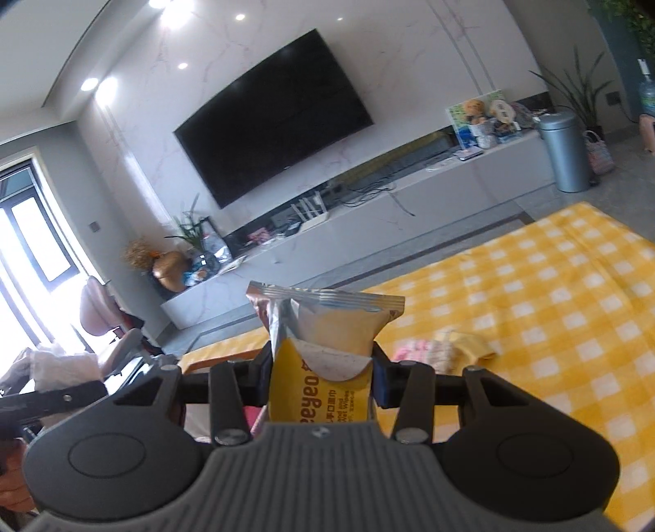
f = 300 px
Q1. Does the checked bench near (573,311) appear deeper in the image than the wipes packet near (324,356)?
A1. Yes.

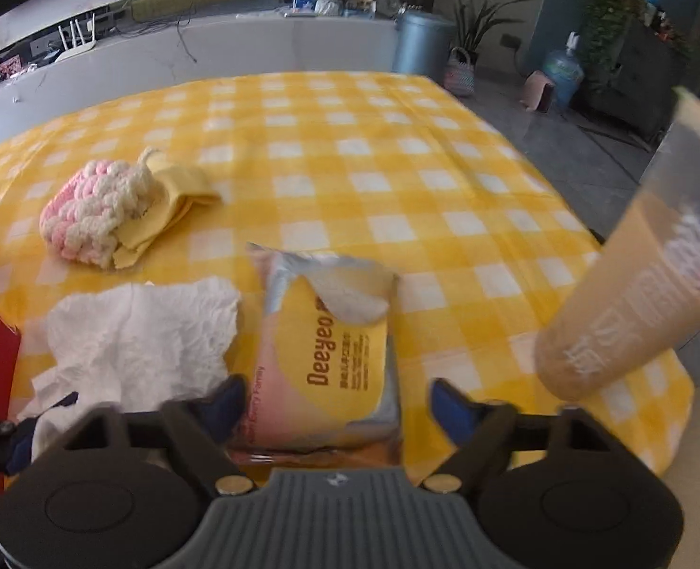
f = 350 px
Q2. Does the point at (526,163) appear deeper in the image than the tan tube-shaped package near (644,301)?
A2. Yes.

